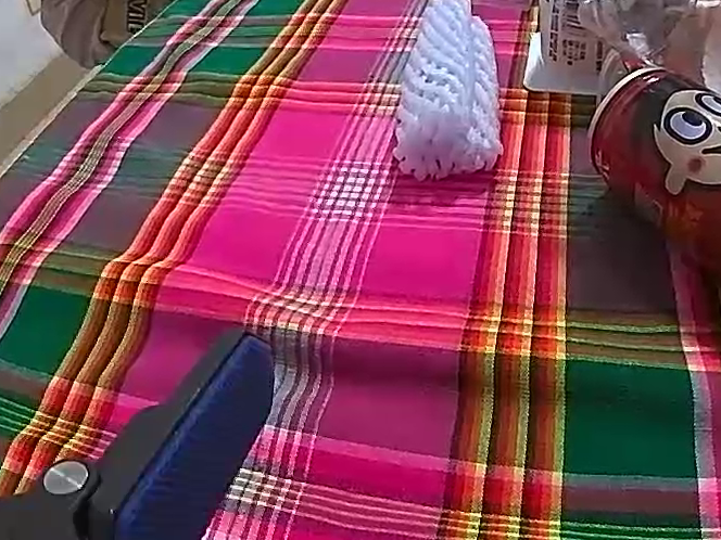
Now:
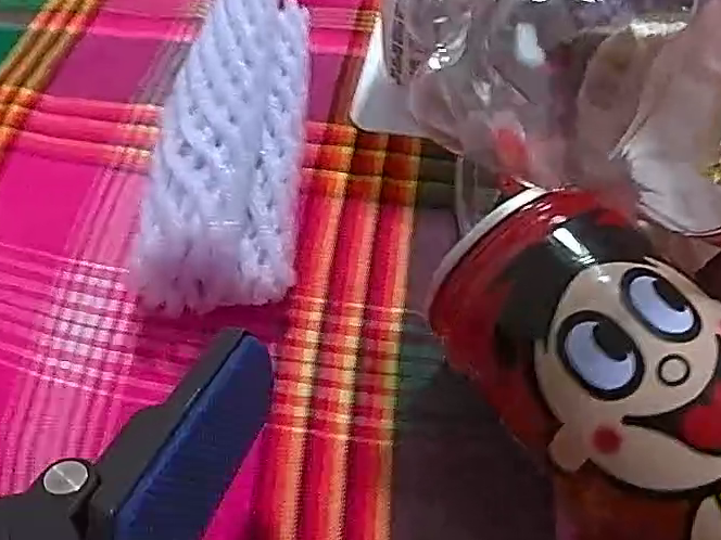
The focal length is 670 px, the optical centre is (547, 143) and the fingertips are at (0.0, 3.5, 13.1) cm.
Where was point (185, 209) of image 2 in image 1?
[437, 103]
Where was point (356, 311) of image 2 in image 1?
[539, 176]
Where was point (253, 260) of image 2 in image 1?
[477, 137]
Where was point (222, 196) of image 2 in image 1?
[459, 98]
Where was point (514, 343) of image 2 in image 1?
[640, 136]
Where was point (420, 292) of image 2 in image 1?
[578, 165]
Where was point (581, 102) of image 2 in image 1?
[670, 42]
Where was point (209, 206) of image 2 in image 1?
[453, 100]
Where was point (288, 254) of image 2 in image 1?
[497, 138]
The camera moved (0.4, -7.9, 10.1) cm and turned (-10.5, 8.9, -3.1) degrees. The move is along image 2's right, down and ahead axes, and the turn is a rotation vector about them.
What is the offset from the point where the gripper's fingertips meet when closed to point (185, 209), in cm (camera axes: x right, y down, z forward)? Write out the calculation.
Match in image 1: (437, 103)
Lens distortion: large, but it has little effect on this depth
Without the rotation = (437, 103) rotated by (10.5, -8.9, 3.1) degrees = (327, -37)
Disparity in y = -37 − 209 = -246 px
Pixels from centre = -37 − 143 = -180 px
Depth = (focal length × move down − pixels from centre × move ahead) / disparity = (670 × (-7.9) − (-180) × 10.1) / (-246) = (-5293 − (-1818)) / (-246) = -3475 / (-246) = 14.1 cm
Right of the camera ≈ -8.6 cm
Down from the camera ≈ 1.6 cm
Offset = (right, down, depth) − fingertips = (-8.6, 1.6, 14.1) − (0.0, 3.5, 13.1) = (-8.6, -1.9, 1.0) cm
Between the fingers? no
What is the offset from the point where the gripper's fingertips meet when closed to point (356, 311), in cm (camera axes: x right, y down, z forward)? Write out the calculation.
Match in image 1: (539, 176)
Lens distortion: small
Without the rotation = (539, 176) rotated by (10.5, -8.9, 3.1) degrees = (435, 49)
Disparity in y = 49 − 311 = -262 px
Pixels from centre = 49 − 143 = -94 px
Depth = (focal length × move down − pixels from centre × move ahead) / disparity = (670 × (-7.9) − (-94) × 10.1) / (-262) = (-5293 − (-949.4)) / (-262) = -4343.6 / (-262) = 16.6 cm
Right of the camera ≈ -5.0 cm
Down from the camera ≈ 4.4 cm
Offset = (right, down, depth) − fingertips = (-5.0, 4.4, 16.6) − (0.0, 3.5, 13.1) = (-5.0, 0.9, 3.5) cm
Between the fingers? no
